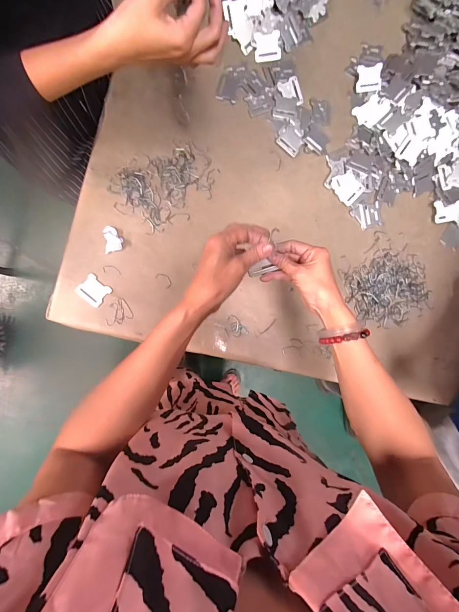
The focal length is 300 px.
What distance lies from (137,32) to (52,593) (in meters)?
0.454

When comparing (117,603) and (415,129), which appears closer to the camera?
(117,603)

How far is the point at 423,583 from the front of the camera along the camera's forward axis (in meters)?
0.191

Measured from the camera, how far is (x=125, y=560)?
0.522ft

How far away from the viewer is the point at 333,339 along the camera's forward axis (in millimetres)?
391

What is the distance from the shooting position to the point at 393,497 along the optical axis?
34.2cm

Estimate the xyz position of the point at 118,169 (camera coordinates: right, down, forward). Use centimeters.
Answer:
(-20.9, -25.8, 56.2)

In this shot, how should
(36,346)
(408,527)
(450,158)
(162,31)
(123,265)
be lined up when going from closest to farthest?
(408,527) → (162,31) → (123,265) → (450,158) → (36,346)

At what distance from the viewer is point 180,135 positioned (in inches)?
22.76

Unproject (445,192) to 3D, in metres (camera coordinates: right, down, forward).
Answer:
(0.448, -0.236, 0.617)

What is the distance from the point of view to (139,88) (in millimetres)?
568

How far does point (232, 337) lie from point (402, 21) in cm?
77.2

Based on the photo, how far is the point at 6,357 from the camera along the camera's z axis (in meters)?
1.257

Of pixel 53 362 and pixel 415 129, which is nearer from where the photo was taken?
pixel 415 129

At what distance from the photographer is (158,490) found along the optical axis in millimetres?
234

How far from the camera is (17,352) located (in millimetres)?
1274

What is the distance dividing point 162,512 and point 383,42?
2.969 ft

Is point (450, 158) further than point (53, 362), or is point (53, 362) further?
point (53, 362)

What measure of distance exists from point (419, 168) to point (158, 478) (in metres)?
0.723

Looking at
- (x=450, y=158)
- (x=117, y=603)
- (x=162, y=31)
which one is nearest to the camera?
(x=117, y=603)

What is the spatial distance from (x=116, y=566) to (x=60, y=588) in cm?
2.6

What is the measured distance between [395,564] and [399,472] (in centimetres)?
16.1

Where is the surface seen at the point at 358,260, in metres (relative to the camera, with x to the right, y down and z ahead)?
(0.266, -0.094, 0.612)
